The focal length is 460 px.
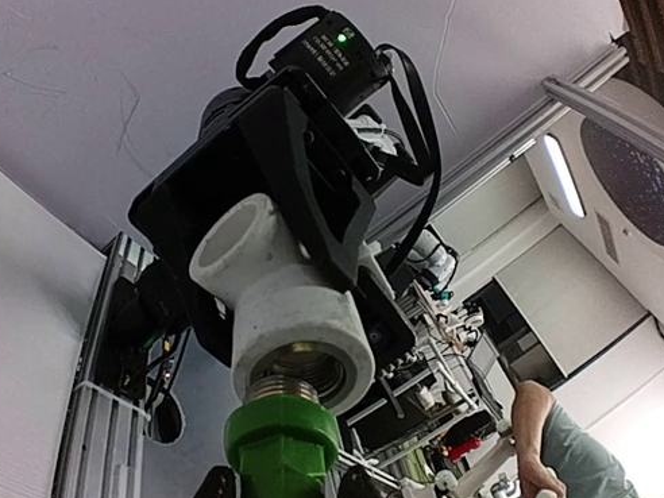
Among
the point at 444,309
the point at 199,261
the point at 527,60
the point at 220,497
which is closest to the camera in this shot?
the point at 220,497

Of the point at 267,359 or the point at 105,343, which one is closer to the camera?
the point at 267,359

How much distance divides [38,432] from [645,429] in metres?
4.972

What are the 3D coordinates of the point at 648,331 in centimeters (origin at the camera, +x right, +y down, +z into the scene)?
(343.8, 87.5, 412.8)

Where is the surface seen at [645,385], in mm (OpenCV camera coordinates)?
(3245, 1376, 3841)

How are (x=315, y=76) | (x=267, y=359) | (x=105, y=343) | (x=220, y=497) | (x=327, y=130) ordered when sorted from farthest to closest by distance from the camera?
(x=105, y=343) → (x=315, y=76) → (x=327, y=130) → (x=267, y=359) → (x=220, y=497)

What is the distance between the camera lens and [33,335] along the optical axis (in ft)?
1.452

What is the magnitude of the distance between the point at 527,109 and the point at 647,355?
465.5 cm

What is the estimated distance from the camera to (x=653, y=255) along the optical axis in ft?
11.317

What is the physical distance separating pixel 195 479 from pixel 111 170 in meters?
0.451

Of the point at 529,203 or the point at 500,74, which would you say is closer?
the point at 500,74

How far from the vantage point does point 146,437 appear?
1.605ft

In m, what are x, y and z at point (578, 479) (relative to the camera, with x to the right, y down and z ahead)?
(0.542, 0.493, 0.815)

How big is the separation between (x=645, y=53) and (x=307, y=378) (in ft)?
9.361

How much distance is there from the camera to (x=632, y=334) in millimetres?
4252

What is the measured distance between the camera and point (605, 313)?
468.7 centimetres

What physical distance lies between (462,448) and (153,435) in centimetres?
426.8

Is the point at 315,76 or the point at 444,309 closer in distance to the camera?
the point at 315,76

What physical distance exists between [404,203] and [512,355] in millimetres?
5239

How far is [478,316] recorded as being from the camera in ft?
9.576

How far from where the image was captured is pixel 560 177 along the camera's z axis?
4.298m

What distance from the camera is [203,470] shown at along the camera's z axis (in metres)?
0.535

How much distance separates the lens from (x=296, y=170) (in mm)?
140
